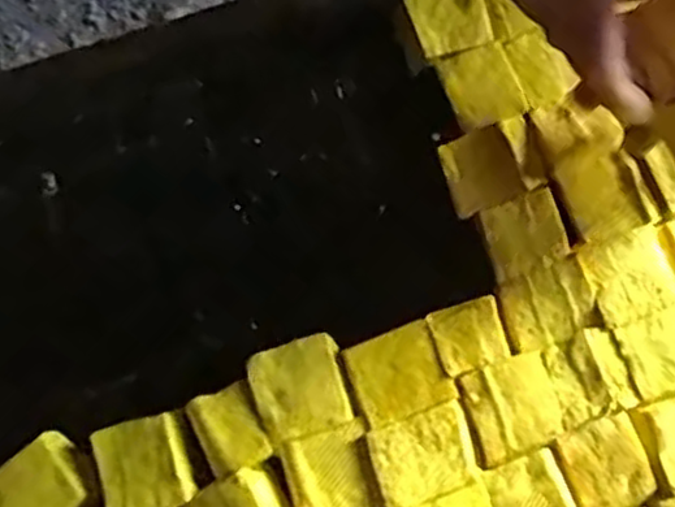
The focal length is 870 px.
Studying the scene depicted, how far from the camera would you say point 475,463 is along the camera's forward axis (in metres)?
0.434

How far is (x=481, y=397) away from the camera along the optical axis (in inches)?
17.39

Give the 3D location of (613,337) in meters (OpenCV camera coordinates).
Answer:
(0.143, 0.044, 0.438)

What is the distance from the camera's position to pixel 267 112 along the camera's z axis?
21.37 inches

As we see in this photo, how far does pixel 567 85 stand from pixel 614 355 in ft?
0.497

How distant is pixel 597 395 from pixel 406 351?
100 mm

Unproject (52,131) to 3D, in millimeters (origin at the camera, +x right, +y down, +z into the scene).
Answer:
(-159, -71, 532)

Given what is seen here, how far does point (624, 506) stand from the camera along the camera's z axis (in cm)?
42.1

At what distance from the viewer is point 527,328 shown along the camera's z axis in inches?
17.60

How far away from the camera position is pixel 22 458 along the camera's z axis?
1.566 feet

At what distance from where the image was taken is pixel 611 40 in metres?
0.338

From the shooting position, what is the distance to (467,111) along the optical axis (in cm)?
48.0

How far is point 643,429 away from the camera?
426 mm

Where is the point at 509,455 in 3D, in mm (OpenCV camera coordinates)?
(87, 101, 435)
